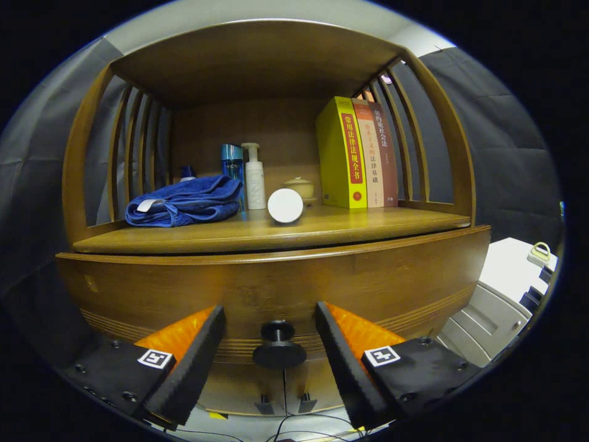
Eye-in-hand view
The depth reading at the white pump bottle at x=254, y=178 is fifty-one centimetres.
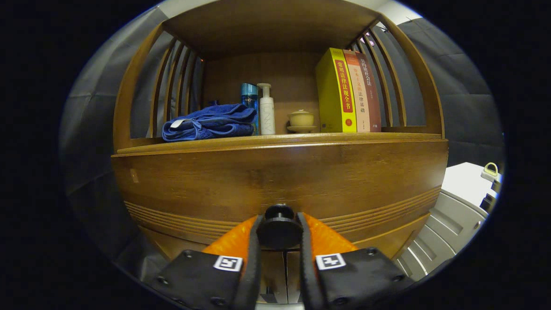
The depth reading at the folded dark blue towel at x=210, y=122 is twenty-six centimetres.
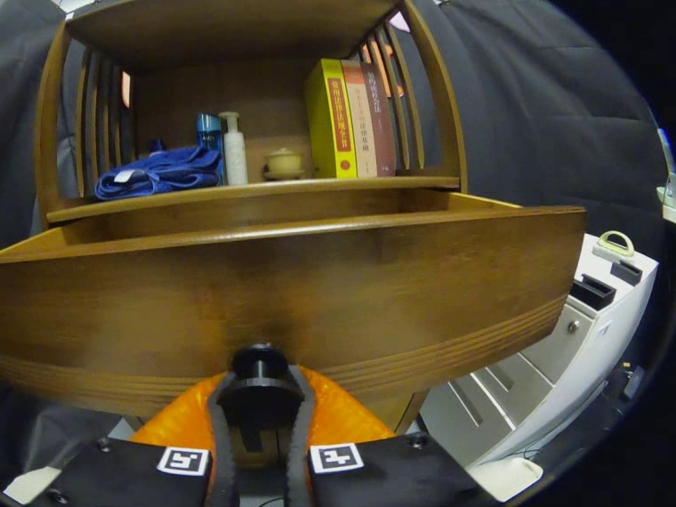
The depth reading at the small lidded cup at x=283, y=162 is fifty-nine centimetres.
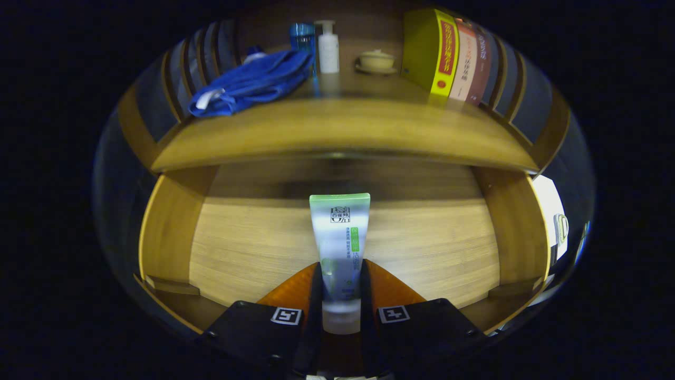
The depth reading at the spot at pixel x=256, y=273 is seventeen centimetres.
